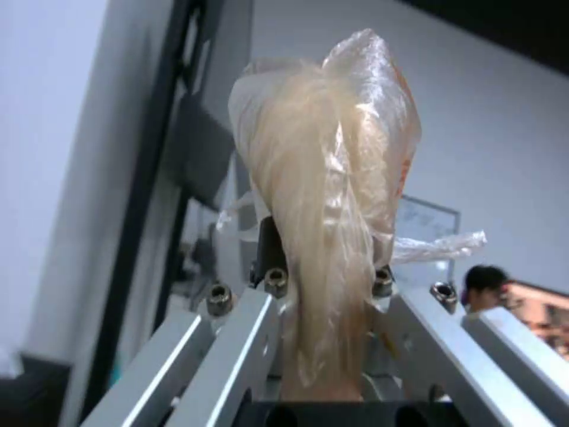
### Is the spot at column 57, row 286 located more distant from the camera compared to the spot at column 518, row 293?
No.

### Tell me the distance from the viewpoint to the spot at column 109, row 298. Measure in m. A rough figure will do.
Its depth is about 0.67 metres.

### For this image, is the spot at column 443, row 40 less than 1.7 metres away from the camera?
No.

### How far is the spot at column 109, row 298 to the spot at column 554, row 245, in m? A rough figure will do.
4.11 metres

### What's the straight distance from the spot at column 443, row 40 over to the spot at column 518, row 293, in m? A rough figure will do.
I get 2.67 metres.

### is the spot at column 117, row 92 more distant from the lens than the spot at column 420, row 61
No.

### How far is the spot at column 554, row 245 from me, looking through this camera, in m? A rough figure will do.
Estimated at 3.10 metres.

